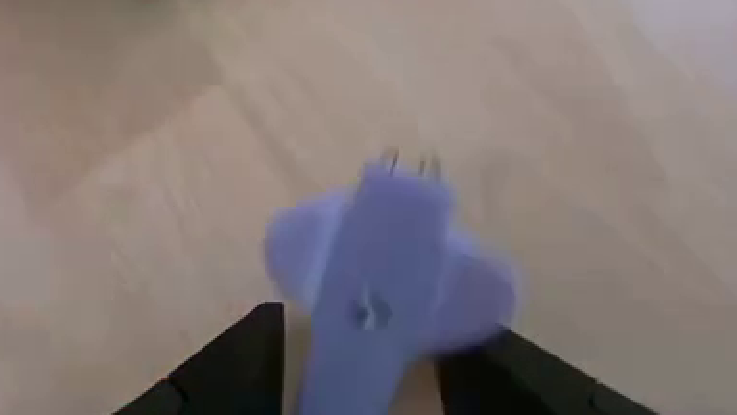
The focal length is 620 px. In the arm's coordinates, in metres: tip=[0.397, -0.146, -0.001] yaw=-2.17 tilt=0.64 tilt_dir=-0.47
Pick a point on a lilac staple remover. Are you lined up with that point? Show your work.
Lilac staple remover: at (373, 281)
Going straight down, the gripper lands at: (358, 329)
Offset right in the image: about 0.003 m
Offset up in the image: about 0.004 m
Image right, in the arm's axes = (cos(yaw), sin(yaw)) = (cos(-2.17), sin(-2.17)) = (-0.564, -0.826)
Image up, in the arm's axes = (-sin(yaw), cos(yaw)) = (0.826, -0.564)
Move = offset right * image right + offset up * image up = 0.003 * (-0.564, -0.826) + 0.004 * (0.826, -0.564) = (0.002, -0.005) m
Target = tip + move = (0.397, -0.146) + (0.002, -0.005) = (0.399, -0.151) m
Length of the move = sqrt(0.002^2 + (-0.005)^2) = 0.005 m
Lined up (within 0.02 m)? 0.005 < 0.02, so yes
